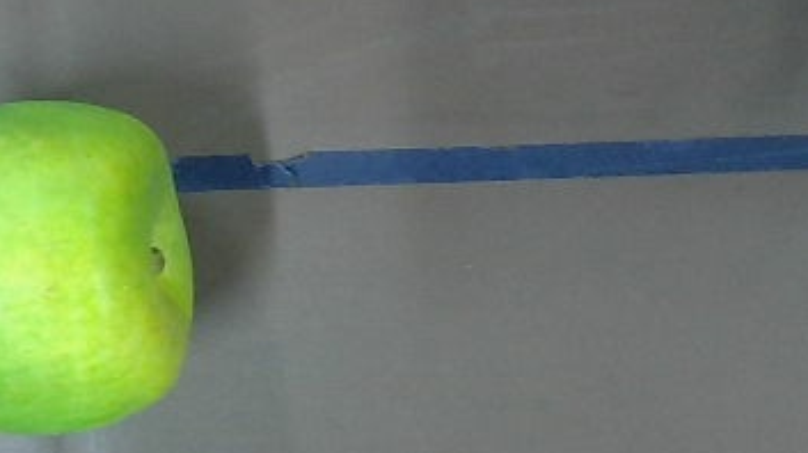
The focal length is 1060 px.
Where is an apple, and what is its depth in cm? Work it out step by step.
Location: (28, 271)
Opposite edges: (28, 101), (28, 433)
Size in pixels = 433 − 101 = 332 px
Actual size ≈ 7.7 cm
Depth = focal length × actual size / size in pixels = 1060 × 7.7 / 332 = 24.6 cm
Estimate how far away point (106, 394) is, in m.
0.242
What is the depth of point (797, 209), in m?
0.306
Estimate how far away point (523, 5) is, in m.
0.293
